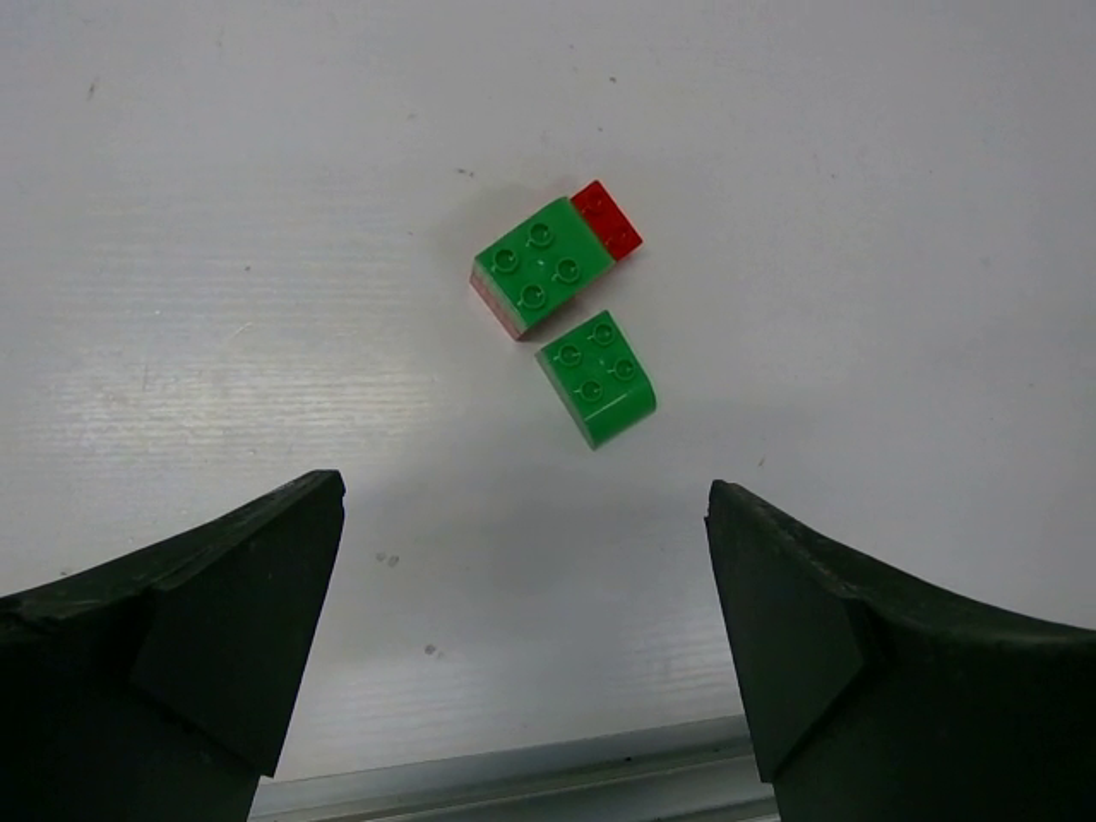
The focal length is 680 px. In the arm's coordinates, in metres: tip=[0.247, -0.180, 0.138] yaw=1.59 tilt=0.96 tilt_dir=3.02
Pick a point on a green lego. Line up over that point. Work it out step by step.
Green lego: at (603, 386)
Spot straight below the gripper: (471, 477)
Gap right in the picture ≈ 0.049 m
Gap up in the picture ≈ 0.036 m
Picture right, in the arm's axes = (cos(yaw), sin(yaw)) = (cos(1.59), sin(1.59)) = (-0.019, 1.000)
Picture up, in the arm's axes = (-sin(yaw), cos(yaw)) = (-1.000, -0.019)
Move = gap right · picture right + gap up · picture up = 0.049 · (-0.019, 1.000) + 0.036 · (-1.000, -0.019) = (-0.037, 0.048) m
New position = tip + move = (0.247, -0.180) + (-0.037, 0.048) = (0.210, -0.132) m
Distance to move = √((-0.037)² + 0.048²) = 0.061 m
Lined up before moving (within 0.02 m)? 0.061 ≥ 0.02, so no
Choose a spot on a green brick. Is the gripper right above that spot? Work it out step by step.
Green brick: at (553, 256)
Spot straight below the gripper: (471, 477)
Gap right in the picture ≈ 0.025 m
Gap up in the picture ≈ 0.082 m
Picture right, in the arm's axes = (cos(yaw), sin(yaw)) = (cos(1.59), sin(1.59)) = (-0.019, 1.000)
Picture up, in the arm's axes = (-sin(yaw), cos(yaw)) = (-1.000, -0.019)
Move = gap right · picture right + gap up · picture up = 0.025 · (-0.019, 1.000) + 0.082 · (-1.000, -0.019) = (-0.082, 0.023) m
New position = tip + move = (0.247, -0.180) + (-0.082, 0.023) = (0.165, -0.157) m
Distance to move = √((-0.082)² + 0.023²) = 0.085 m
Lined up (within 0.02 m)? 0.085 ≥ 0.02, so no
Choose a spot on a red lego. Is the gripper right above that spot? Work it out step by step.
Red lego: at (603, 214)
Spot straight below the gripper: (471, 477)
Gap right in the picture ≈ 0.048 m
Gap up in the picture ≈ 0.105 m
Picture right, in the arm's axes = (cos(yaw), sin(yaw)) = (cos(1.59), sin(1.59)) = (-0.019, 1.000)
Picture up, in the arm's axes = (-sin(yaw), cos(yaw)) = (-1.000, -0.019)
Move = gap right · picture right + gap up · picture up = 0.048 · (-0.019, 1.000) + 0.105 · (-1.000, -0.019) = (-0.106, 0.046) m
New position = tip + move = (0.247, -0.180) + (-0.106, 0.046) = (0.141, -0.134) m
Distance to move = √((-0.106)² + 0.046²) = 0.116 m
Lined up (within 0.02 m)? 0.116 ≥ 0.02, so no
